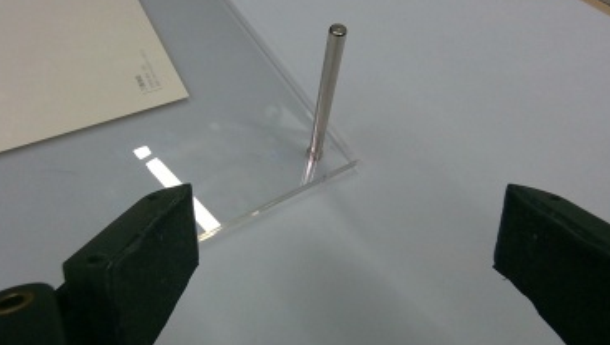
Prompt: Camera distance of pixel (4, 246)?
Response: Depth: 13.5 centimetres.

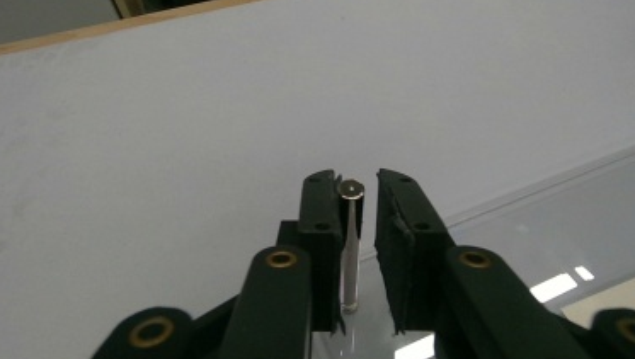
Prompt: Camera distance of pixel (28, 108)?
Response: Depth: 22.6 centimetres.

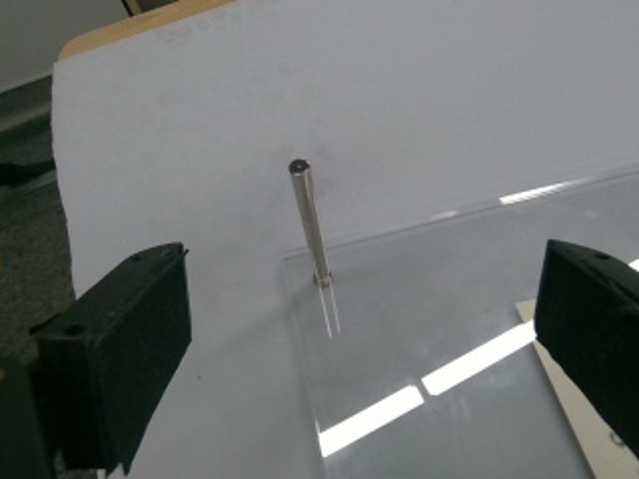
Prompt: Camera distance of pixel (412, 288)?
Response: Depth: 17.5 centimetres.

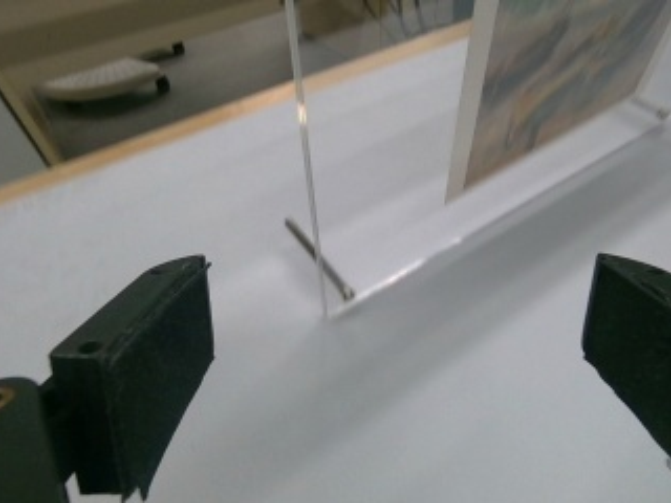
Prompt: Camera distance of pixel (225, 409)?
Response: Depth: 22.8 centimetres.

